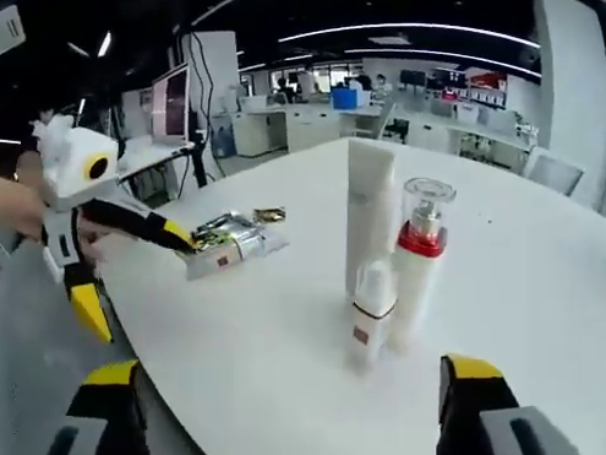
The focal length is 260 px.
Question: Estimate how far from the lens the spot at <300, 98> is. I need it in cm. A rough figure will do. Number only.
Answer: 412

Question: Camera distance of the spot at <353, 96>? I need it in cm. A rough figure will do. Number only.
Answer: 276

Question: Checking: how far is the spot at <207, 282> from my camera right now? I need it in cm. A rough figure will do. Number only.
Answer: 35

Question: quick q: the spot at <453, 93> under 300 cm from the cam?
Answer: no

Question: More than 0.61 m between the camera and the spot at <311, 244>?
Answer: no

